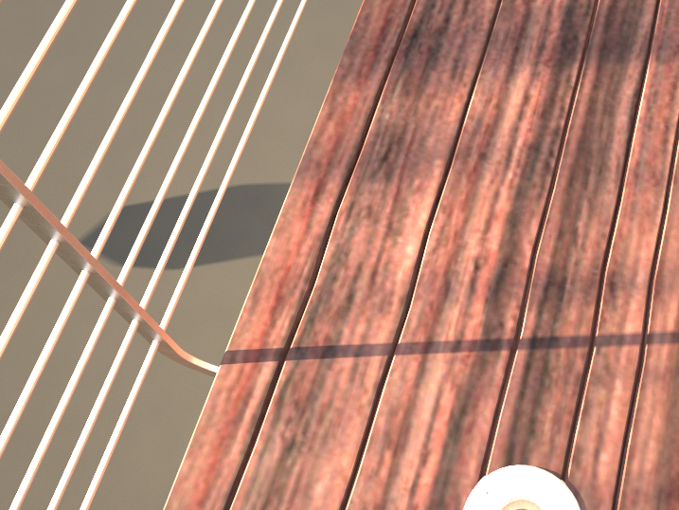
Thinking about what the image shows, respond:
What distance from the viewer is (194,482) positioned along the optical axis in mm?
1273

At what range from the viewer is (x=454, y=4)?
160 centimetres

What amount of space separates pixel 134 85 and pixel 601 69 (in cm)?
85

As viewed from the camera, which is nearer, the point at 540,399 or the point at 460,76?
the point at 540,399

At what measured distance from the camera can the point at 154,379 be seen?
10.6 metres

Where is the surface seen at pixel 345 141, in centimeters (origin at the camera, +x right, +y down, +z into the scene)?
(1, -20, 149)

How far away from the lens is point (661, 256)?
4.31 ft

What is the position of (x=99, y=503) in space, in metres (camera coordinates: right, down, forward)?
(-2.71, 2.85, 10.14)

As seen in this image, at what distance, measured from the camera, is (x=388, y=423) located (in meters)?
1.26

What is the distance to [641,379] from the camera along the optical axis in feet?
4.05

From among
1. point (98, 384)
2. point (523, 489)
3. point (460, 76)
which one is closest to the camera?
point (523, 489)

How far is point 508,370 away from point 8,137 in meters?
12.1

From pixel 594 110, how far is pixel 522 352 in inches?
18.7

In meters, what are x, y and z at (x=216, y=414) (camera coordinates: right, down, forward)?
(-0.18, 0.24, 1.31)

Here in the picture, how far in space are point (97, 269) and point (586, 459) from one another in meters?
0.72

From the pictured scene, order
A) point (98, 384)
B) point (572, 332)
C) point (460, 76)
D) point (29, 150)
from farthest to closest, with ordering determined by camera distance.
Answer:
point (29, 150) > point (98, 384) > point (460, 76) > point (572, 332)

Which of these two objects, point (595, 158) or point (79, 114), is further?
point (79, 114)

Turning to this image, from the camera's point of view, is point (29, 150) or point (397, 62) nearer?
point (397, 62)

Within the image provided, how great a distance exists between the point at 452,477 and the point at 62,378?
10.3m

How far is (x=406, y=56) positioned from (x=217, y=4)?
0.45 meters

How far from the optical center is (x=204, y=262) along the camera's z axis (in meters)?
11.1

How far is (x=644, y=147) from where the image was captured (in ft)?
4.61

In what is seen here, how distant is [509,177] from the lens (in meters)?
1.42
